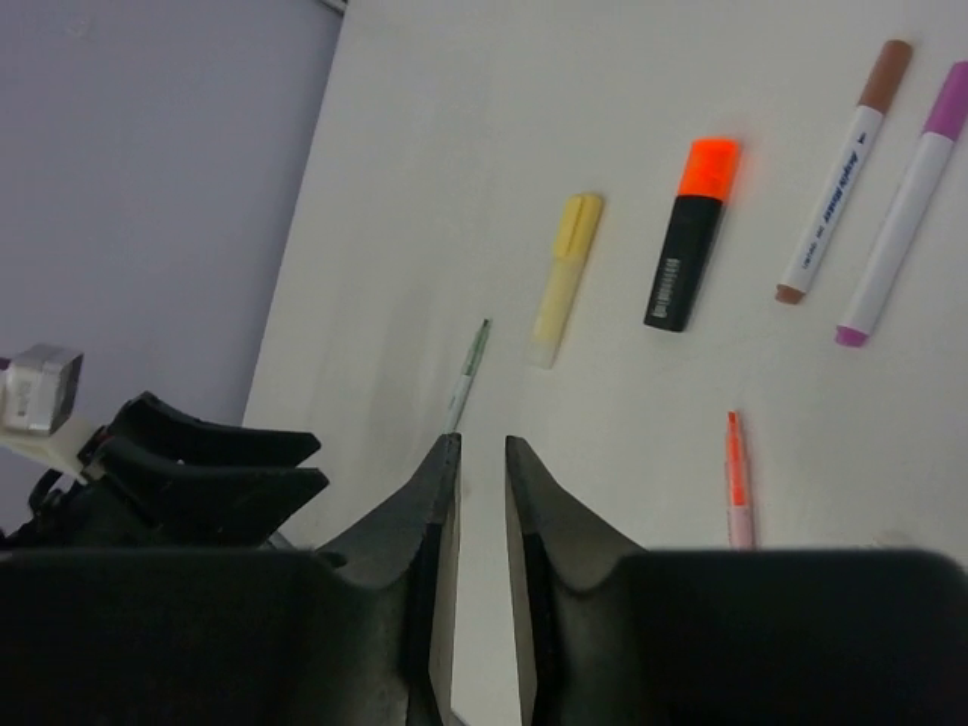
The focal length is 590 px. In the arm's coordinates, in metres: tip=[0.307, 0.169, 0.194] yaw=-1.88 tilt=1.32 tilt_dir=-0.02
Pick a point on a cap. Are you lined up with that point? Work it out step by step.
Cap: pixel (714, 158)
Going straight down, the gripper lands at: (792, 495)
Gap right in the image ~ -0.004 m
Gap up in the image ~ 0.176 m
Image right, in the arm's axes = (cos(yaw), sin(yaw)) = (cos(-1.88), sin(-1.88)) = (-0.304, -0.953)
Image up, in the arm's axes = (-sin(yaw), cos(yaw)) = (0.953, -0.304)
Move = gap right * image right + gap up * image up = -0.004 * (-0.304, -0.953) + 0.176 * (0.953, -0.304) = (0.169, -0.050) m
New position = tip + move = (0.307, 0.169) + (0.169, -0.050) = (0.476, 0.119) m
Length of the move = sqrt(0.169**2 + (-0.050)**2) = 0.176 m
Lined up (within 0.02 m)? 0.176 >= 0.02, so no
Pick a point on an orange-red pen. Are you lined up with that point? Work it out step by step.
Orange-red pen: pixel (737, 475)
Going straight down, the gripper lands at: (792, 495)
Gap right in the image ~ -0.022 m
Gap up in the image ~ 0.011 m
Image right, in the arm's axes = (cos(yaw), sin(yaw)) = (cos(-1.88), sin(-1.88)) = (-0.304, -0.953)
Image up, in the arm's axes = (-sin(yaw), cos(yaw)) = (0.953, -0.304)
Move = gap right * image right + gap up * image up = -0.022 * (-0.304, -0.953) + 0.011 * (0.953, -0.304) = (0.017, 0.018) m
New position = tip + move = (0.307, 0.169) + (0.017, 0.018) = (0.324, 0.187) m
Length of the move = sqrt(0.017**2 + 0.018**2) = 0.025 m
Lined up (within 0.02 m)? 0.025 >= 0.02, so no
